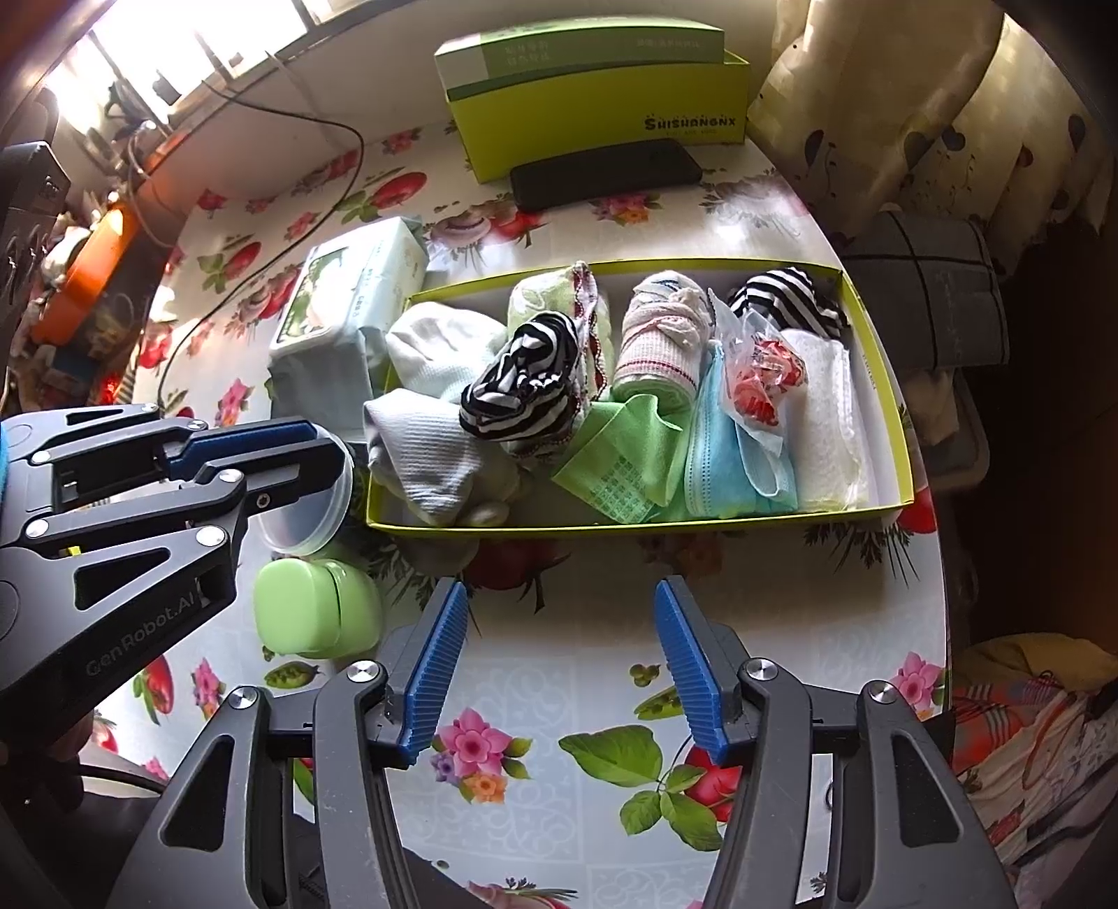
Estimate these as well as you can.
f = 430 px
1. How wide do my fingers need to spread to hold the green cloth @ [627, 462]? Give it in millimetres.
About 51 mm across.
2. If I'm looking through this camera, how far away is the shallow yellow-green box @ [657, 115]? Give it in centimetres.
I'd estimate 28.3 cm.
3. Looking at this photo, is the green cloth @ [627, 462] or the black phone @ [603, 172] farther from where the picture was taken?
The black phone is further.
